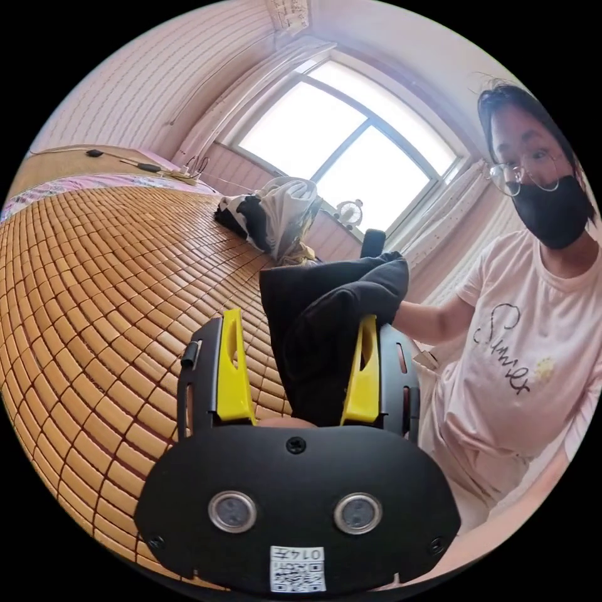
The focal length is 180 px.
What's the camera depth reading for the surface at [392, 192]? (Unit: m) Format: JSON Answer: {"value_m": 1.489}
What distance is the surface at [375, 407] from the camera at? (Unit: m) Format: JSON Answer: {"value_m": 0.062}
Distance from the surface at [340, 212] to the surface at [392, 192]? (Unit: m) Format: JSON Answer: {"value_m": 0.671}
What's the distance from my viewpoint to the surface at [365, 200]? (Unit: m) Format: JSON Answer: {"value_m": 1.549}
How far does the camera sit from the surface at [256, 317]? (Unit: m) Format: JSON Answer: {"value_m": 0.345}
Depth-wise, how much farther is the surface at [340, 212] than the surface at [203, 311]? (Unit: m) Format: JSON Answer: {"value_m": 1.252}
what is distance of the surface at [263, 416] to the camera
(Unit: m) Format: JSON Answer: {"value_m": 0.199}
